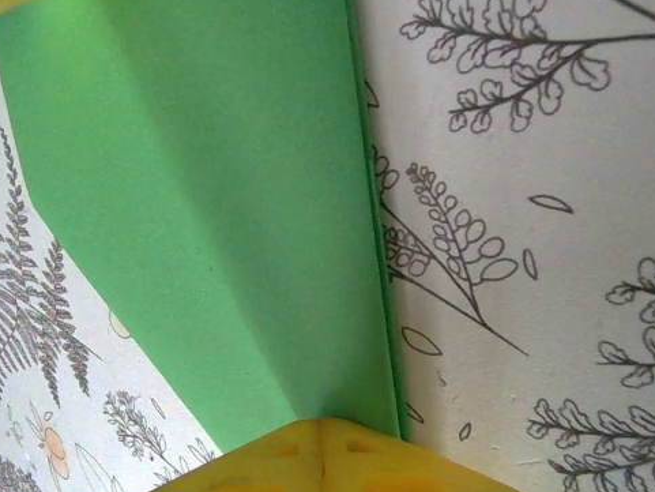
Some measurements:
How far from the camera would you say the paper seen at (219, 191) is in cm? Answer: 9.1
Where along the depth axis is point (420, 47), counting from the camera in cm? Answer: 6.7
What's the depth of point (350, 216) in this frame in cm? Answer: 7.8
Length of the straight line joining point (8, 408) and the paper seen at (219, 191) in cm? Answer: 13.7
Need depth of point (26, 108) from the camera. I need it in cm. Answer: 12.1
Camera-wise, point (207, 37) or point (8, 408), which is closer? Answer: point (207, 37)
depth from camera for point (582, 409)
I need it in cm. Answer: 6.7
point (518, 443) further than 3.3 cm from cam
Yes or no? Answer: Yes.
